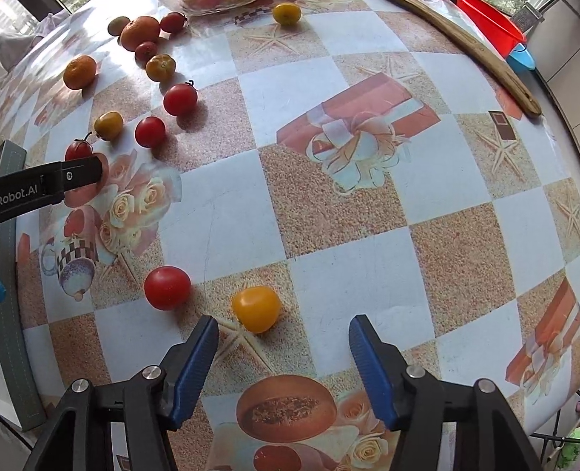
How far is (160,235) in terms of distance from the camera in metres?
0.135

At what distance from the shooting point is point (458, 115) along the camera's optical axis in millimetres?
138

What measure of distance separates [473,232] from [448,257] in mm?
24

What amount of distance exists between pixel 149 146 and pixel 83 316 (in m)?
0.122

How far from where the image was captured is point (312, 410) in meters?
0.113

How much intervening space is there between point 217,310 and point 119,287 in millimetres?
67

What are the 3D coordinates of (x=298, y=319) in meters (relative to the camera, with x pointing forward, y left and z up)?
(0.123, -0.004, -0.041)

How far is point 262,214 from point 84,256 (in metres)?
0.127

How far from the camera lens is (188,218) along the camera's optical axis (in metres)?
0.136

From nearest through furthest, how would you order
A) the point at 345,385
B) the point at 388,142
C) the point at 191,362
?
the point at 191,362 < the point at 345,385 < the point at 388,142

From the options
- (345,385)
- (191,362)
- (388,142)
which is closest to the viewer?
(191,362)

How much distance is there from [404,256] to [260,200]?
0.080 meters

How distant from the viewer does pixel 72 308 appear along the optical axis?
131 mm

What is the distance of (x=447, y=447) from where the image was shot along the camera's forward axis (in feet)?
0.316

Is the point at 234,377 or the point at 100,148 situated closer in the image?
the point at 234,377

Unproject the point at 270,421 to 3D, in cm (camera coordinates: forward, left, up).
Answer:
(11.3, 1.0, -9.8)

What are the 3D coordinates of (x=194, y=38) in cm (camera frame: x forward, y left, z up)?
(16.5, 7.9, 17.0)

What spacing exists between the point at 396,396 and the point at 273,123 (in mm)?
144

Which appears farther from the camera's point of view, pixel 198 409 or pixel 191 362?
pixel 198 409

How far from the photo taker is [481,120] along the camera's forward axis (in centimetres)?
13.7

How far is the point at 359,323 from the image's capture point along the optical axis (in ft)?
0.339

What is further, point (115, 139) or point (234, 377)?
point (115, 139)

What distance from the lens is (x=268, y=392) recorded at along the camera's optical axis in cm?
11.7
